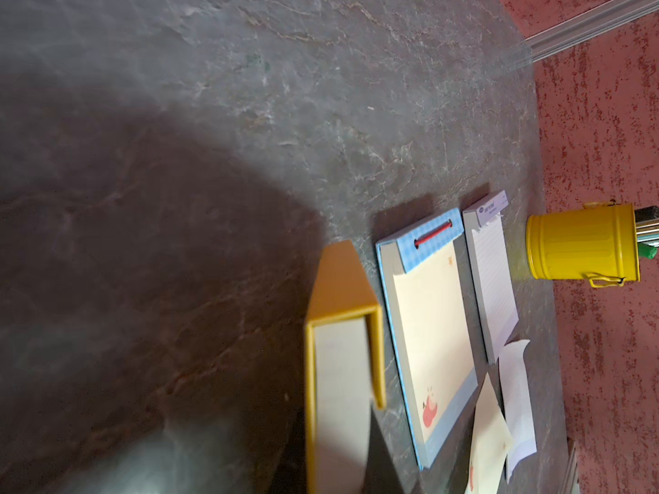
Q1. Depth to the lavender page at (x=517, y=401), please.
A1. Maybe 0.364 metres.

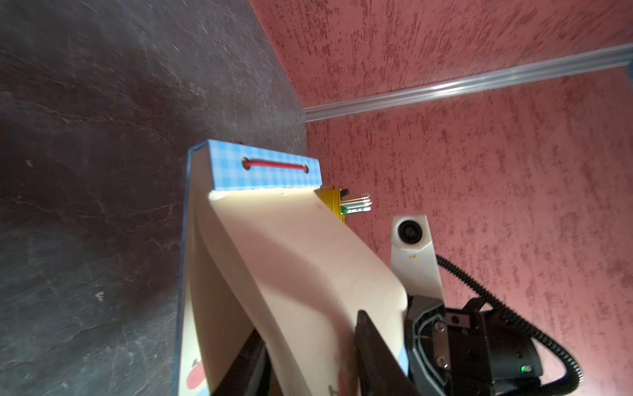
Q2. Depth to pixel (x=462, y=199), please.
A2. Maybe 0.674 metres.

